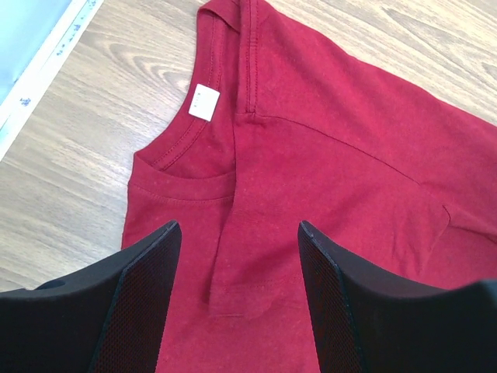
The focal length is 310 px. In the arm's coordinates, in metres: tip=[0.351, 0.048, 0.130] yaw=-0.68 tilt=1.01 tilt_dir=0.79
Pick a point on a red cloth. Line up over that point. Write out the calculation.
Red cloth: at (318, 137)
Spot straight below the gripper: (221, 228)
Offset right in the image ≈ 0.086 m
Offset up in the image ≈ 0.081 m
Image right, in the arm's axes = (cos(yaw), sin(yaw)) = (cos(-0.68), sin(-0.68)) = (0.778, -0.629)
Image up, in the arm's axes = (-sin(yaw), cos(yaw)) = (0.629, 0.778)
Move = offset right × image right + offset up × image up = 0.086 × (0.778, -0.629) + 0.081 × (0.629, 0.778) = (0.118, 0.009) m
Target = tip + move = (0.351, 0.048) + (0.118, 0.009) = (0.469, 0.057) m
Length of the move = √(0.118² + 0.009²) = 0.118 m
Lined up to begin with (within 0.02 m)? 0.118 ≥ 0.02, so no
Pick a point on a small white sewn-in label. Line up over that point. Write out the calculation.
Small white sewn-in label: at (204, 101)
Spot straight below the gripper: (221, 228)
Offset right in the image ≈ -0.016 m
Offset up in the image ≈ 0.107 m
Image right, in the arm's axes = (cos(yaw), sin(yaw)) = (cos(-0.68), sin(-0.68)) = (0.778, -0.629)
Image up, in the arm's axes = (-sin(yaw), cos(yaw)) = (0.629, 0.778)
Move = offset right × image right + offset up × image up = -0.016 × (0.778, -0.629) + 0.107 × (0.629, 0.778) = (0.055, 0.093) m
Target = tip + move = (0.351, 0.048) + (0.055, 0.093) = (0.406, 0.141) m
Length of the move = √(0.055² + 0.093²) = 0.108 m
Lined up to begin with (within 0.02 m)? 0.108 ≥ 0.02, so no
